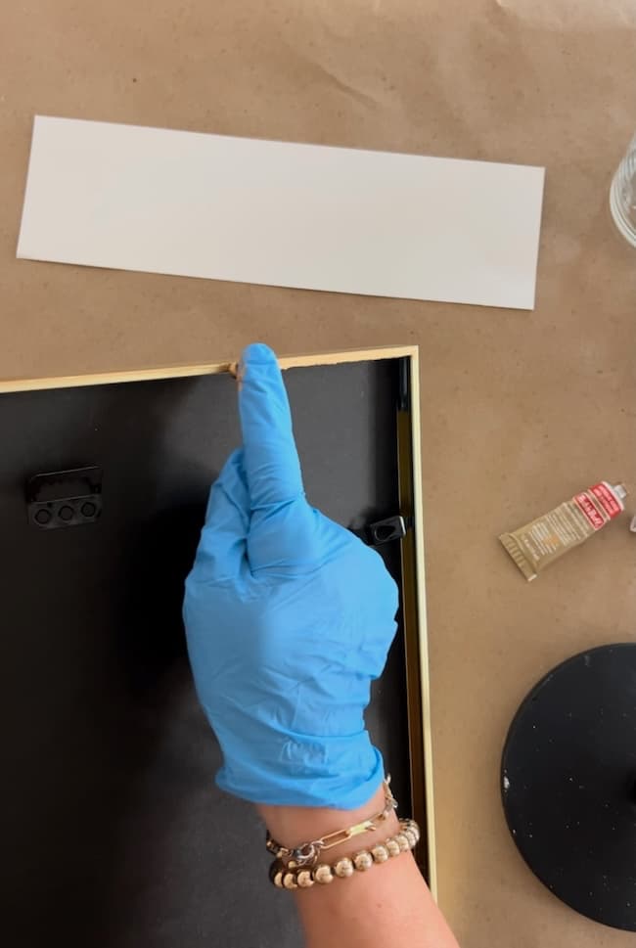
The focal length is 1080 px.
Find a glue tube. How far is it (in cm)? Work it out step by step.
Position in the image: (564, 527)
Endpoints: (514, 560), (624, 488)
Span in pixels = sqrt((624 - 514)**2 + (560 - 488)**2) = 131 px
Real span ~ 7.2 cm
Depth = focal length * real span / span in pixels = 1080 * 7.2 / 131 = 59.4 cm
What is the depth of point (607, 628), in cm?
59.5
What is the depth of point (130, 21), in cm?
59.2
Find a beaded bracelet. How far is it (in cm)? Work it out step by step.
Position in the image: (345, 863)
Endpoints: (273, 882), (418, 837)
Span in pixels = sqrt((418 - 273)**2 + (882 - 837)**2) = 152 px
Real span ~ 6.5 cm
Depth = focal length * real span / span in pixels = 1080 * 6.5 / 152 = 46.2 cm
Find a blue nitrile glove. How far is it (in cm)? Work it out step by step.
Position in the image: (286, 618)
Endpoints: (250, 348), (309, 802)
Span in pixels = sqrt((309 - 250)**2 + (802 - 348)**2) = 458 px
Real span ~ 19.6 cm
Depth = focal length * real span / span in pixels = 1080 * 19.6 / 458 = 46.2 cm
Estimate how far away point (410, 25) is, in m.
0.605
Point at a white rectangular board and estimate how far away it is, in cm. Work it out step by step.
Position in the image: (280, 213)
Endpoints: (29, 186), (538, 241)
Span in pixels = sqrt((538 - 29)**2 + (241 - 186)**2) = 512 px
Real span ~ 28.2 cm
Depth = focal length * real span / span in pixels = 1080 * 28.2 / 512 = 59.5 cm
